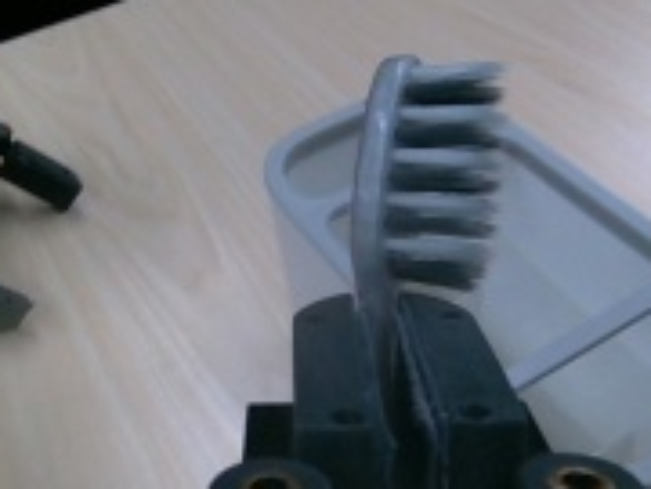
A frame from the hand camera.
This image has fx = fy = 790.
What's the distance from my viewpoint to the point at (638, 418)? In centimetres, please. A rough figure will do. 24 cm
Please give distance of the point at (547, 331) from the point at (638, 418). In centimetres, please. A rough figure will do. 4 cm
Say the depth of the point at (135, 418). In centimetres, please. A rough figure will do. 32 cm
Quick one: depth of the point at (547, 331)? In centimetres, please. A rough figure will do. 27 cm
